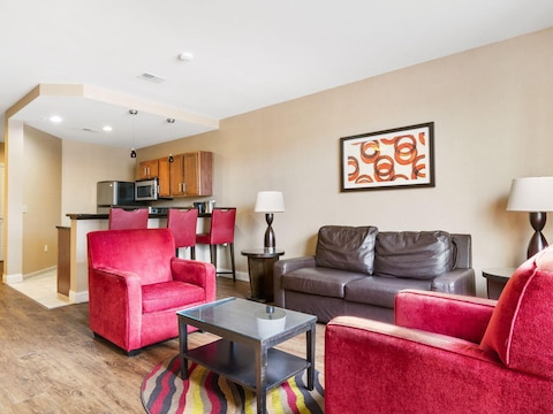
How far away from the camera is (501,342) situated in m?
1.06

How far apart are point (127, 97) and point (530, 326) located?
4.53 metres

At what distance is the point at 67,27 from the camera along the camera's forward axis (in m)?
2.69

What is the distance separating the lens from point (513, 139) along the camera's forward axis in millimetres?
3031

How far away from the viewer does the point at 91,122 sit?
501 centimetres

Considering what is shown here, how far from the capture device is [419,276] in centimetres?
306

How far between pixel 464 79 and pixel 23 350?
4.39 m

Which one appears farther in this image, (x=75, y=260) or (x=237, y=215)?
(x=237, y=215)

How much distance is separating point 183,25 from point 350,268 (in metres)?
2.63

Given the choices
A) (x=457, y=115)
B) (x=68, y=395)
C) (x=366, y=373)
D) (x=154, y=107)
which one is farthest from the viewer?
(x=154, y=107)

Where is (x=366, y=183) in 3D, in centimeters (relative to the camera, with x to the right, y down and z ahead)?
(100, -26, 387)

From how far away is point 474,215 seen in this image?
127 inches

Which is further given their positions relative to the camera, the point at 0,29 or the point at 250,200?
the point at 250,200

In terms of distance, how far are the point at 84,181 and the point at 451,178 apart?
620cm

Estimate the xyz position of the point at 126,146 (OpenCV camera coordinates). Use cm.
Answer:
(-306, -122, 692)

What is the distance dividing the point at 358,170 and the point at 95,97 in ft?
10.4

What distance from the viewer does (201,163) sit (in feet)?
17.8

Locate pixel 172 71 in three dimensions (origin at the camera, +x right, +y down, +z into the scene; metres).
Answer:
(-1.10, -1.43, 3.63)

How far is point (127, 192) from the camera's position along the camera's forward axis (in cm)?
653

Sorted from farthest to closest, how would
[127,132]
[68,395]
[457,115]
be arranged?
1. [127,132]
2. [457,115]
3. [68,395]

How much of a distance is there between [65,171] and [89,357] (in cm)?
487

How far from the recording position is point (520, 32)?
297cm

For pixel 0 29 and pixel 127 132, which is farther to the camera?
pixel 127 132
